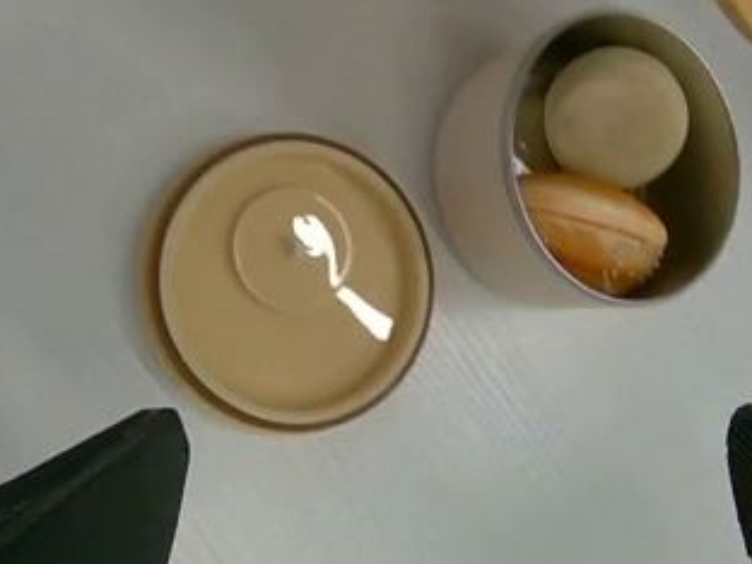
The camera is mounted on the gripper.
true width of the round lid (centimetres) ... 11
the round lid observed depth (centimetres) ... 35
